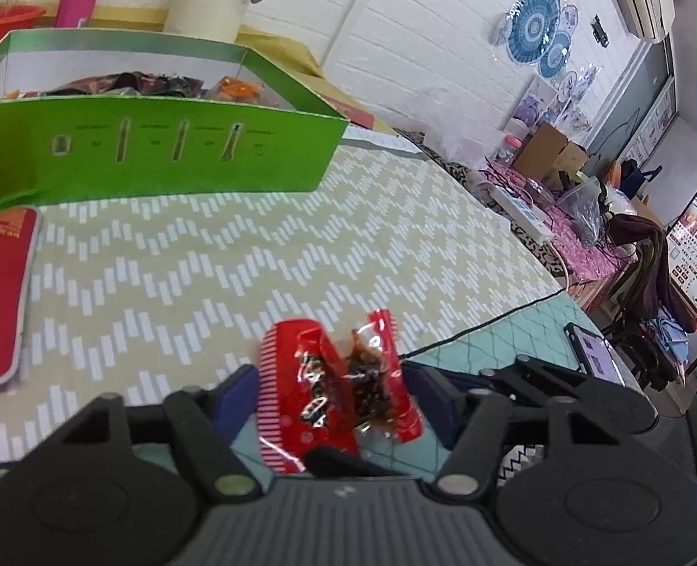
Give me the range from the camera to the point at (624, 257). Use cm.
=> 137.8 centimetres
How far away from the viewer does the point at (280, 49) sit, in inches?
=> 25.9 inches
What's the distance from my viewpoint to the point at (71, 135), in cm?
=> 15.5 centimetres
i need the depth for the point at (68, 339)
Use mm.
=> 132 millimetres
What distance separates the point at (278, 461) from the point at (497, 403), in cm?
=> 8.7 centimetres
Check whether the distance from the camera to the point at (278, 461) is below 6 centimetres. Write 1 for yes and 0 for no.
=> 0
